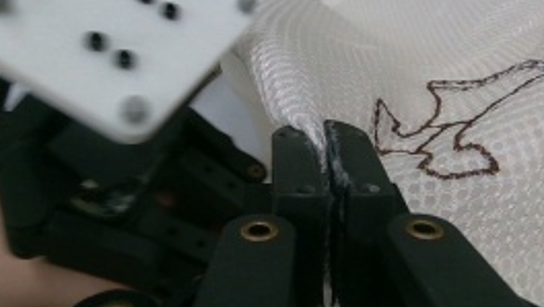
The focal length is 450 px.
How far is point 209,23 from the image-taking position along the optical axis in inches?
4.47

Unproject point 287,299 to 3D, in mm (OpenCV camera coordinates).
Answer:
(2, 19, 59)

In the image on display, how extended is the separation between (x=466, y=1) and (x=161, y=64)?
23.4 centimetres

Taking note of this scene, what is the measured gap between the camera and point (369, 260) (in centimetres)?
8.0

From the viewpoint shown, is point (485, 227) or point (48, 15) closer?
point (48, 15)

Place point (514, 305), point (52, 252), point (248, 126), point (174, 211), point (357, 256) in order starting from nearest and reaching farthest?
point (514, 305), point (357, 256), point (52, 252), point (174, 211), point (248, 126)

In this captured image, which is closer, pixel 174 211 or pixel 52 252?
pixel 52 252

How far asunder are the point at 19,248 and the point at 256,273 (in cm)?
10.4

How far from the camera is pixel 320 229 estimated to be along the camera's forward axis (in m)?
0.082

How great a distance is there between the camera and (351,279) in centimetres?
8.1

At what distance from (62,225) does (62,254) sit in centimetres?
1.3

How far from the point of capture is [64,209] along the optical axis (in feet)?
0.437

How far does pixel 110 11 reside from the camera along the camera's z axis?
0.333ft

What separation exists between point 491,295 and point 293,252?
2.8 cm

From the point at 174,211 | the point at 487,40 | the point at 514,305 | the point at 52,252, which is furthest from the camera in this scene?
the point at 487,40

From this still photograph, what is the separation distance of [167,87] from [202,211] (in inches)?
3.01

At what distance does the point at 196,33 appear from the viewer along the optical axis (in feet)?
0.360

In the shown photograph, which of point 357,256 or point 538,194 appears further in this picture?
point 538,194

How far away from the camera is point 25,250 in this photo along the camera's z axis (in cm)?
13.8

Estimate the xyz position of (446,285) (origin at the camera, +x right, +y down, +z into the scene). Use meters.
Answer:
(0.023, 0.018, 0.059)

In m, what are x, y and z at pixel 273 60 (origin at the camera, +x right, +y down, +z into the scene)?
(0.000, -0.029, 0.141)

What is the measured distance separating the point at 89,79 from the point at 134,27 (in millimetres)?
18

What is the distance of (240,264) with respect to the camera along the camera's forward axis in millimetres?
65
